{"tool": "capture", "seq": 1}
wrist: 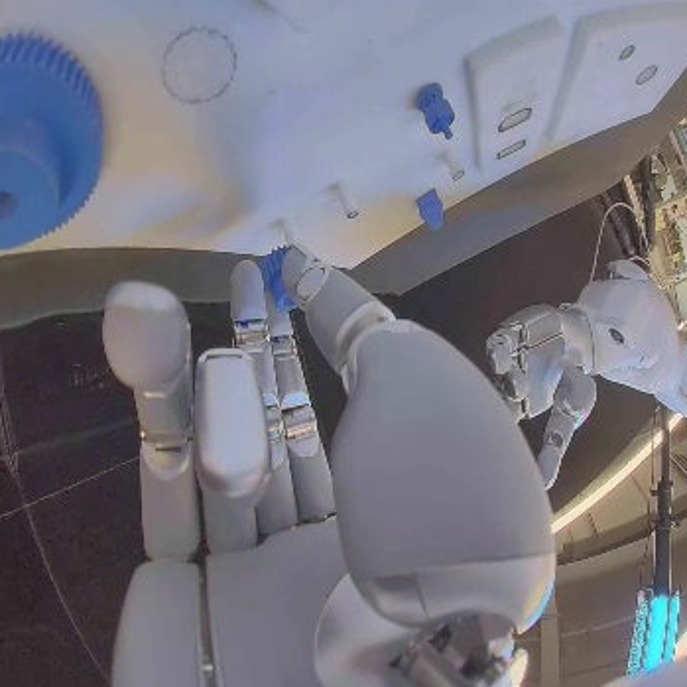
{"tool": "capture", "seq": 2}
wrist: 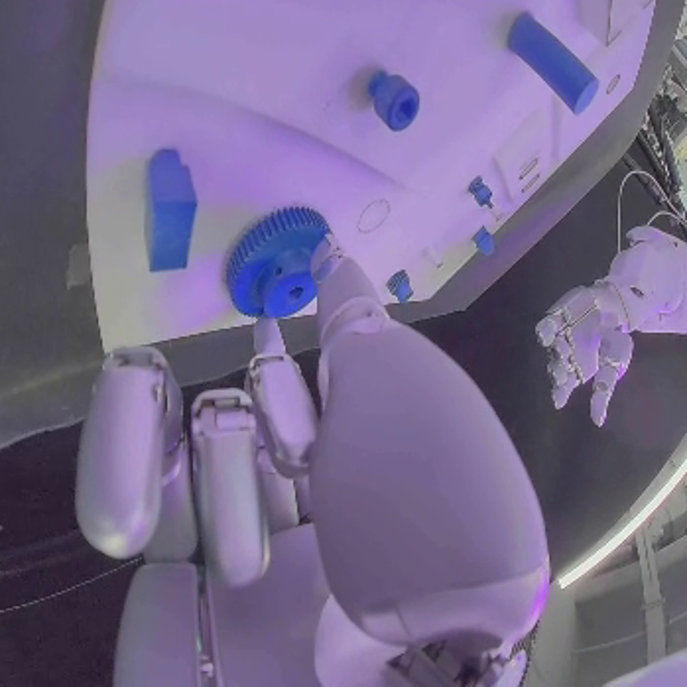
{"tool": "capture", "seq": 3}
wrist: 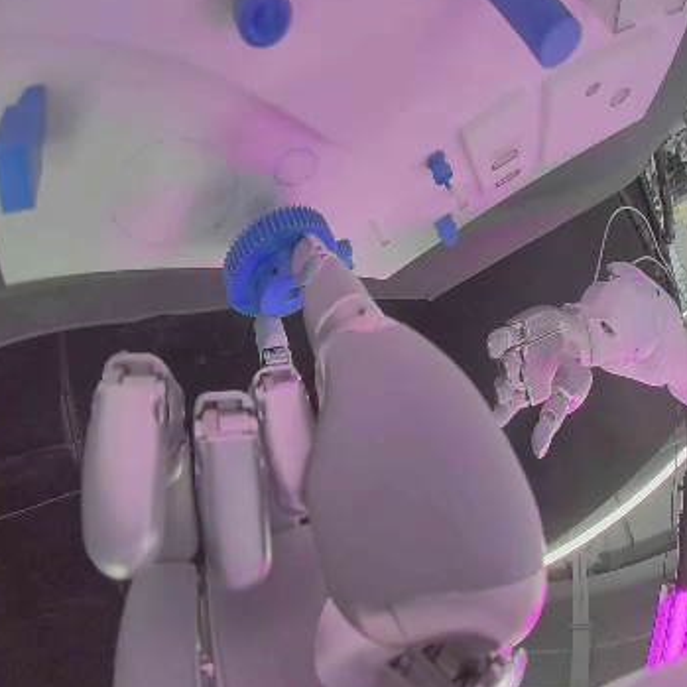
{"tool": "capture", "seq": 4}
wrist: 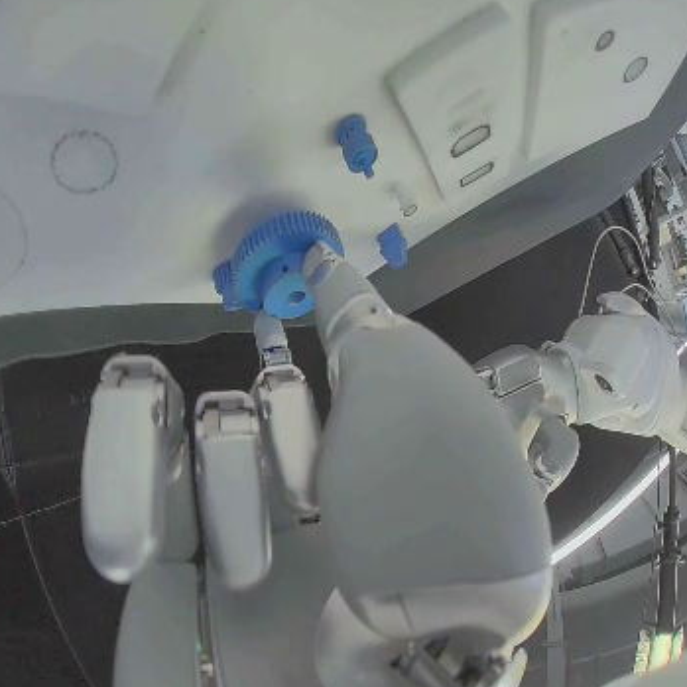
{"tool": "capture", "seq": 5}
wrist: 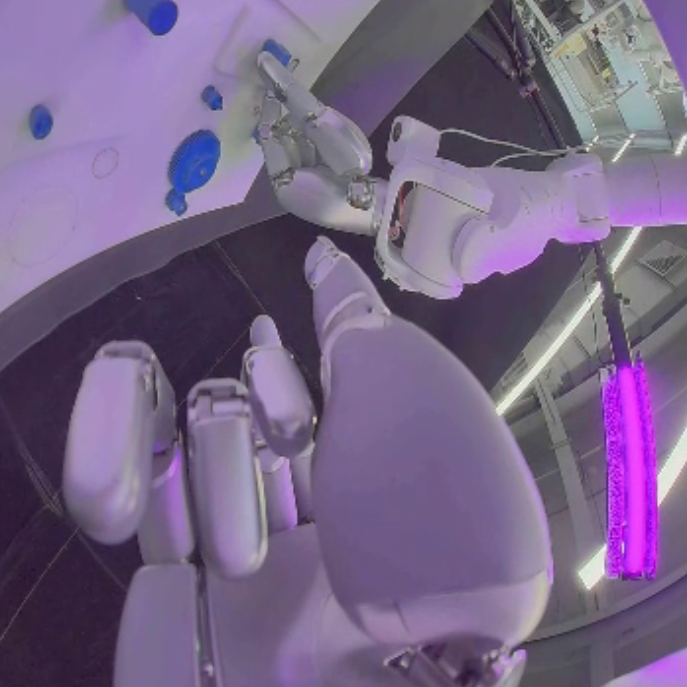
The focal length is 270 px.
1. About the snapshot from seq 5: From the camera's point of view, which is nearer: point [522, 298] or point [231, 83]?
point [231, 83]
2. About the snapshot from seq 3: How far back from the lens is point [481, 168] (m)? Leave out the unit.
0.180
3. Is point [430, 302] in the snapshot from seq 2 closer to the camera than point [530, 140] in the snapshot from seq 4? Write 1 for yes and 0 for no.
0
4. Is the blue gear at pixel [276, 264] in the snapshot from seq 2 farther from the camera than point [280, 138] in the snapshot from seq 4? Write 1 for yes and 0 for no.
1
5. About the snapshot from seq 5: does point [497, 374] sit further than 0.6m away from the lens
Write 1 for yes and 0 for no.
1
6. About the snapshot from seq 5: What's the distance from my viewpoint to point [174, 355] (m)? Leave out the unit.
0.677
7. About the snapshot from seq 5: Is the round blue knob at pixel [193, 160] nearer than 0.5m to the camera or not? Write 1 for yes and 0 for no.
1
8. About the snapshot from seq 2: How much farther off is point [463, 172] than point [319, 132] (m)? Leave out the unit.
0.080
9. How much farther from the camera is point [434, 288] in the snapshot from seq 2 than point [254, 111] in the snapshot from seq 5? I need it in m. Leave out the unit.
0.134
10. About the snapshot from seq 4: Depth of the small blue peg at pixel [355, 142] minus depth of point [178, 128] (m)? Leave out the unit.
0.029
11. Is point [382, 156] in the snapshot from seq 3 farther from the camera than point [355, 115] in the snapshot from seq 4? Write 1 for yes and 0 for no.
1
